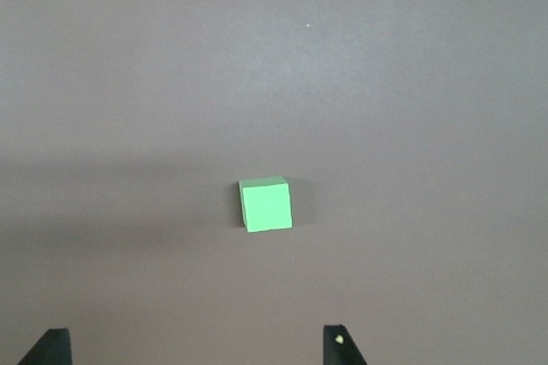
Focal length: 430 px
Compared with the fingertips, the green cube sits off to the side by 0.063 m to the right.
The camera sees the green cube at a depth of 0.557 m.
